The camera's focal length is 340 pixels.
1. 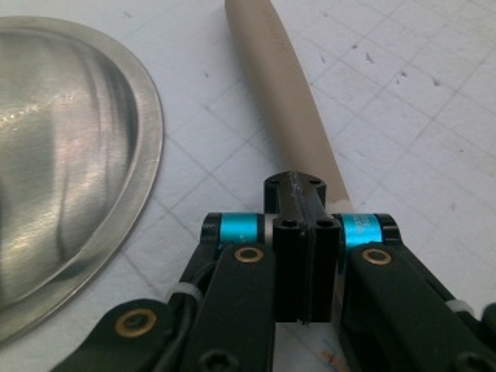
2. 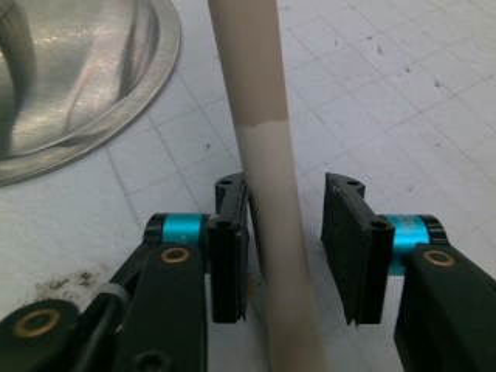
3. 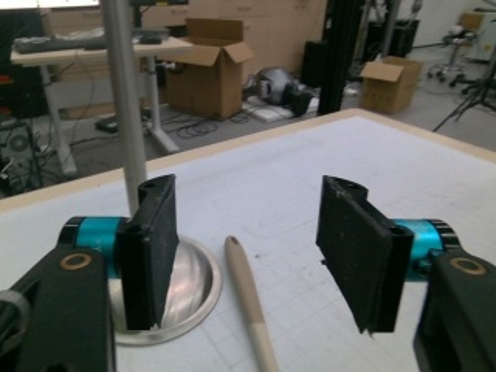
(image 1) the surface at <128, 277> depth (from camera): 11 centimetres
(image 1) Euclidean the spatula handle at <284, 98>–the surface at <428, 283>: 6 centimetres
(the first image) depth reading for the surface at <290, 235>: 7 centimetres
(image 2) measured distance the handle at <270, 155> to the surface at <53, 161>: 9 centimetres
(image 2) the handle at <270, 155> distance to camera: 8 centimetres
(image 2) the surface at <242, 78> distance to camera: 8 centimetres
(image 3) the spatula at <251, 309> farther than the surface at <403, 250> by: 23 centimetres
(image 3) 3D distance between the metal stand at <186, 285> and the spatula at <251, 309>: 7 centimetres
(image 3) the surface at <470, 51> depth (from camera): 443 centimetres
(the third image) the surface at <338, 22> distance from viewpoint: 152 centimetres
